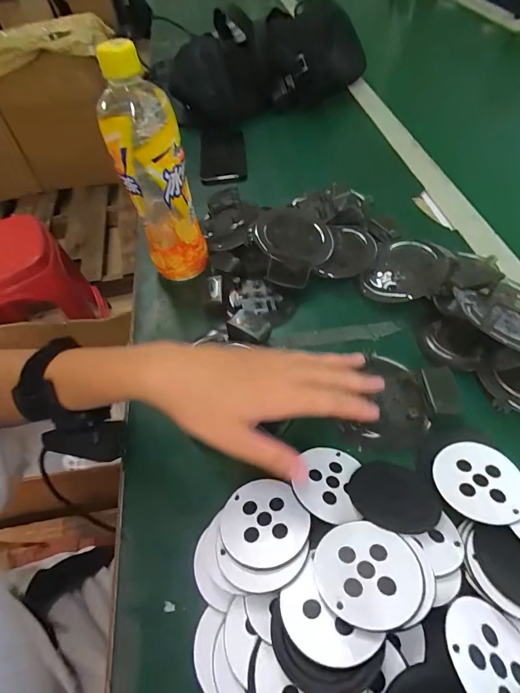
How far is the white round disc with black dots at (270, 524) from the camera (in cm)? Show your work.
Opposite edges: (219, 524), (310, 524)
Actual size ≈ 6.4 cm
Size in pixels = 310 − 219 = 91 px
Focal length ≈ 380 px
Depth = focal length × actual size / size in pixels = 380 × 6.4 / 91 = 26.7 cm
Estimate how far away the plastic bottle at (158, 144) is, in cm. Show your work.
Opposite edges: (111, 38), (192, 279)
Actual size ≈ 25.4 cm
Size in pixels = √((192 − 111)² + (279 − 38)²) = 254 px
Depth = focal length × actual size / size in pixels = 380 × 25.4 / 254 = 38.0 cm
